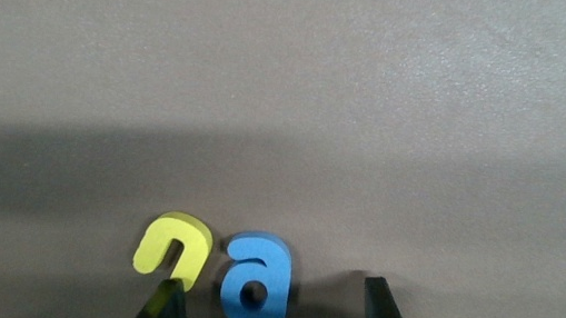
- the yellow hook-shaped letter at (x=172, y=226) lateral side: left
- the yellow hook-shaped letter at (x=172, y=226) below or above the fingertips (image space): above
